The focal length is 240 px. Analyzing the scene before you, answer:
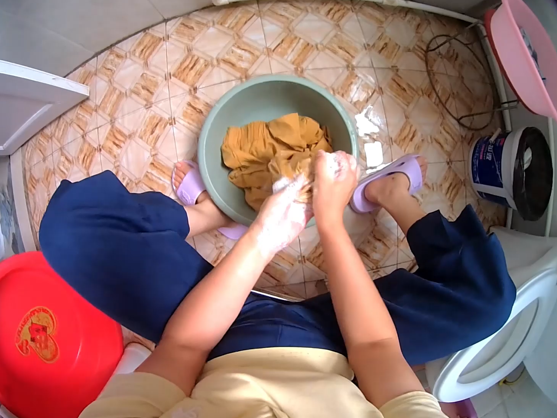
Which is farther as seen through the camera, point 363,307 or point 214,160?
point 214,160

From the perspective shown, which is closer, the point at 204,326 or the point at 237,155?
the point at 204,326

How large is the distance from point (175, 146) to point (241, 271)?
45.4 cm

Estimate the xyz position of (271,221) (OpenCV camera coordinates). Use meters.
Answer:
(-0.010, 0.019, 0.343)

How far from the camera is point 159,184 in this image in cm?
63.1

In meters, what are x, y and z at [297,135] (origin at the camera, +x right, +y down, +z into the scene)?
(0.043, -0.167, 0.517)

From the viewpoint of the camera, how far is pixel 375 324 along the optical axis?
298 mm

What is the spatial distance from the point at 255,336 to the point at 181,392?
15.3 cm

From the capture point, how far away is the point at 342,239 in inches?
13.65

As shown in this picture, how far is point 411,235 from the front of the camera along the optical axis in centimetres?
43.4

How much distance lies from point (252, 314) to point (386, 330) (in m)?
0.22

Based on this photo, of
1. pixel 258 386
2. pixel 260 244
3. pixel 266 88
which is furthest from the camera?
pixel 266 88

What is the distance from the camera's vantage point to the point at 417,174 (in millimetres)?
559

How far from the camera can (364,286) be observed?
32.1 centimetres

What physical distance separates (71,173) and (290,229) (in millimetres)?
849

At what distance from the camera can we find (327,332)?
35.0 cm

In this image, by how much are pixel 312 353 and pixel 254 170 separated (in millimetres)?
421

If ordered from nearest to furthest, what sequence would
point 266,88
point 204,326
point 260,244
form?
point 204,326, point 260,244, point 266,88

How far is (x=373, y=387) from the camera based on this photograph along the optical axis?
0.714 feet

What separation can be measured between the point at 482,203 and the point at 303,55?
804mm

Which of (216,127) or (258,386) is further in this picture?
(216,127)

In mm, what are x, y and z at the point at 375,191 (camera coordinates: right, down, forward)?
(250, -46, 571)

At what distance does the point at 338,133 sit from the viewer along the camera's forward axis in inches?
21.98
